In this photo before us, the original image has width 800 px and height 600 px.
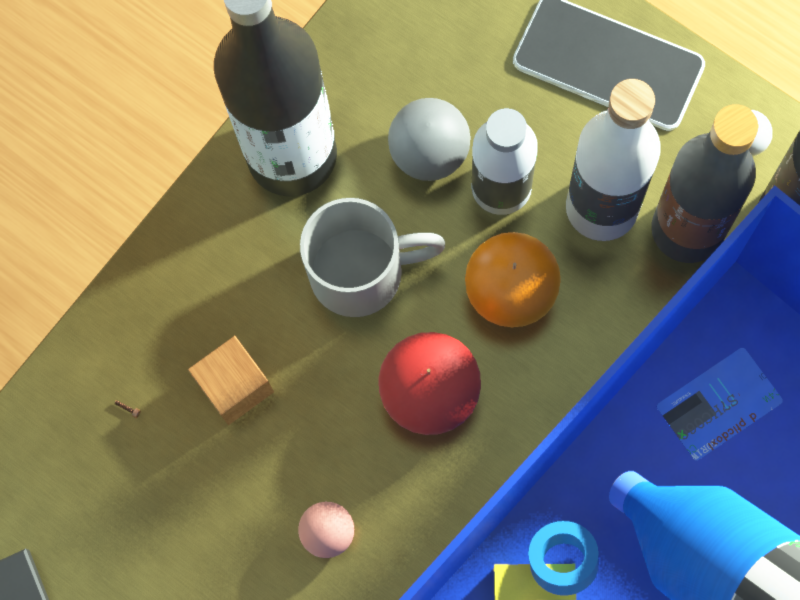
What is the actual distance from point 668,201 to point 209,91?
1068 millimetres

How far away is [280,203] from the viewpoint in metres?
1.319

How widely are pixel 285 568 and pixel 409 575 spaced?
0.317ft

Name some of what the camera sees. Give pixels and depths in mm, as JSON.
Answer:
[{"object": "ball", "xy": [326, 529], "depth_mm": 1206}, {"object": "phone", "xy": [606, 59], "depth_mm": 1333}]

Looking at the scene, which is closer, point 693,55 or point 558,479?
point 558,479

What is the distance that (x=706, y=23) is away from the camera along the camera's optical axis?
2151 mm

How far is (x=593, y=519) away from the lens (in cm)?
124.0

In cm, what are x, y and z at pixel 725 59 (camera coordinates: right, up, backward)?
(27.3, 20.2, -133.8)

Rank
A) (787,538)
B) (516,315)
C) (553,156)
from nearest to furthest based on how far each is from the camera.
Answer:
1. (787,538)
2. (516,315)
3. (553,156)

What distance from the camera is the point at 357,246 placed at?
51.29 inches

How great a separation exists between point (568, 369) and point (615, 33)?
0.290 m

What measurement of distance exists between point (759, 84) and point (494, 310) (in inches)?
12.18

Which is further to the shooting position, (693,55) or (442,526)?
(693,55)

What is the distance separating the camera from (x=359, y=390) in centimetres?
127.6

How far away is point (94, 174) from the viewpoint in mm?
2125

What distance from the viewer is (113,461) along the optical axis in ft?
4.160

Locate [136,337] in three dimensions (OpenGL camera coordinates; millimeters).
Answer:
(-213, -30, -1293)

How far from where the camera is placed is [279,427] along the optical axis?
50.02 inches
